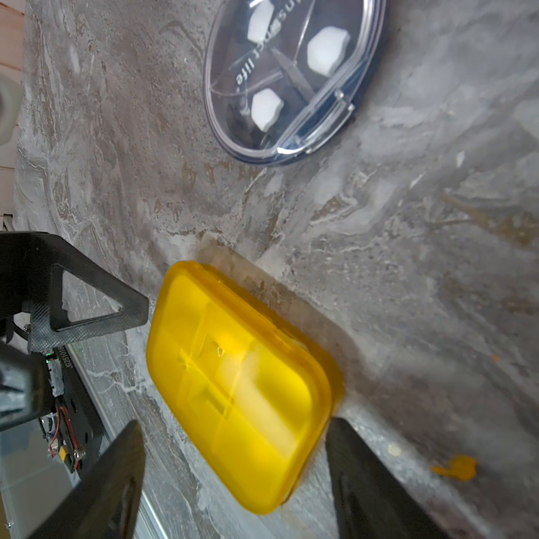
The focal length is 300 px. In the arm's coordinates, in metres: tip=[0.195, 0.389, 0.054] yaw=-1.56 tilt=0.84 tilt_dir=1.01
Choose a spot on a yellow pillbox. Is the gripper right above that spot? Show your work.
Yellow pillbox: at (240, 387)
Where the gripper would land: (278, 413)
Error right in the picture: about -0.018 m
Error up in the picture: about 0.003 m
Picture right, in the arm's axes = (cos(yaw), sin(yaw)) = (cos(-1.56), sin(-1.56)) = (0.011, -1.000)
Picture up, in the arm's axes = (-sin(yaw), cos(yaw)) = (1.000, 0.011)
Move = error right * picture right + error up * picture up = -0.018 * (0.011, -1.000) + 0.003 * (1.000, 0.011) = (0.003, 0.018) m
Target = tip + move = (0.195, 0.389) + (0.003, 0.018) = (0.198, 0.407) m
Length of the move = sqrt(0.003^2 + 0.018^2) = 0.018 m
Lined up (within 0.02 m)? 0.018 < 0.02, so yes
